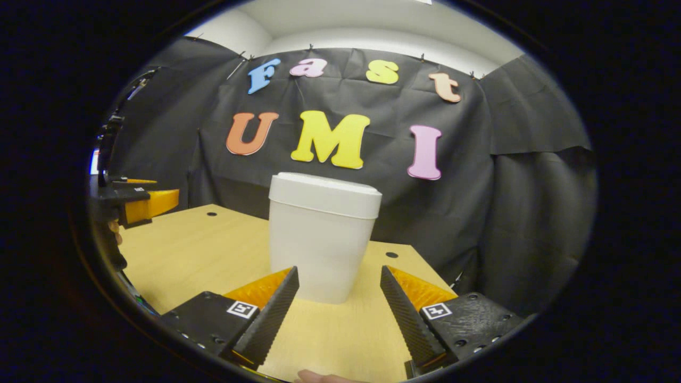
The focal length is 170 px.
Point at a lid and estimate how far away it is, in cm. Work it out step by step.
Pixel: (332, 196)
Endpoints: (271, 185), (379, 204)
Span in pixels = sqrt((379 - 271)^2 + (204 - 185)^2) = 110 px
True span: about 19.1 cm
Distance = focal length * true span / span in pixels = 170 * 19.1 / 110 = 29.5 cm
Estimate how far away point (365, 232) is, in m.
0.291
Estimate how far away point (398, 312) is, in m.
0.086
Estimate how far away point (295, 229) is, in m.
0.287
